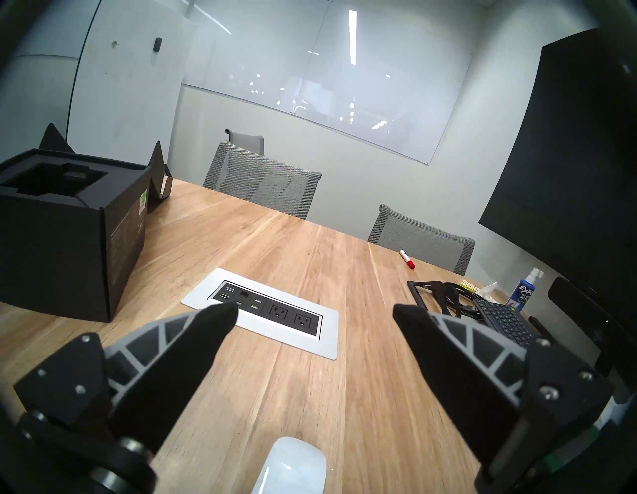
Query: Who is nearer to the camera, the mouse at 291,466 or pixel 166,25?
(A) the mouse at 291,466
(B) pixel 166,25
Result: (A)
Query: Ranking pixel 368,170 and pixel 465,352 by distance from the camera, which comes out farther?
(A) pixel 368,170
(B) pixel 465,352
Result: (A)
Query: farther from camera: pixel 502,260 than pixel 305,104?
(A) No
(B) Yes
Result: (A)
